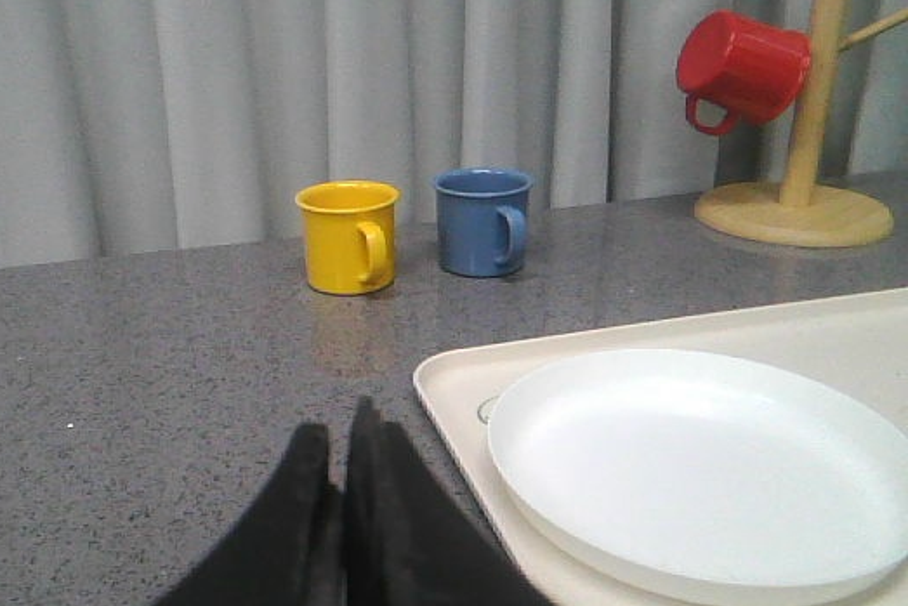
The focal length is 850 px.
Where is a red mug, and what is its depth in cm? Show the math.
Location: (740, 63)
Endpoints: (680, 60), (796, 96)
Apparent size = √((796 - 680)² + (96 - 60)²) = 121 px
True size ≈ 9.7 cm
Distance = focal length · true size / apparent size = 850 · 9.7 / 121 = 68.1 cm
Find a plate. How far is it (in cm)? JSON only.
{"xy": [717, 480], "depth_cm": 39.5}
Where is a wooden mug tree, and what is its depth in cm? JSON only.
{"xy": [797, 210], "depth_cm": 73.0}
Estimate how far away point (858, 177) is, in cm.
85.3
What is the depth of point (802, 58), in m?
0.65
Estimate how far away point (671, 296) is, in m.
0.60
